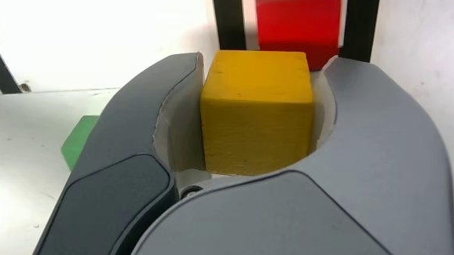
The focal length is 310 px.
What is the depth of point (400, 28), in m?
0.18
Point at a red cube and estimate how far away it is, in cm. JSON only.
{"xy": [300, 17], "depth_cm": 14.7}
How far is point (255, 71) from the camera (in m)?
0.12
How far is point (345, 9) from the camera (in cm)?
18.3
